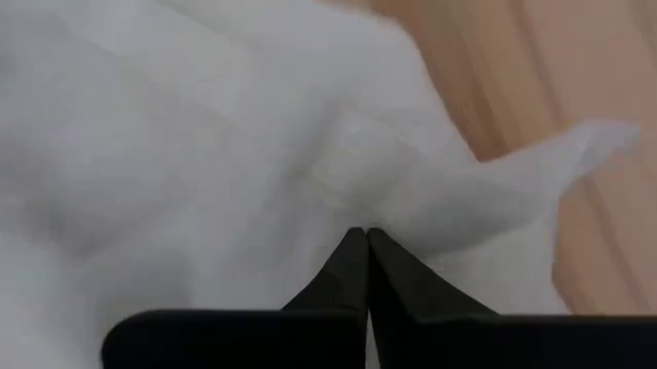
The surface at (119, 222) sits 11.6 centimeters from the camera.
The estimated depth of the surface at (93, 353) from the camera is 12.3 centimeters.
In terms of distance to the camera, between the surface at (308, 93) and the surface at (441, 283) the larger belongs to the surface at (308, 93).
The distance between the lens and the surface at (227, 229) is 11.6 centimeters.
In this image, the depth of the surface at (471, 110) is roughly 13.5 centimeters.
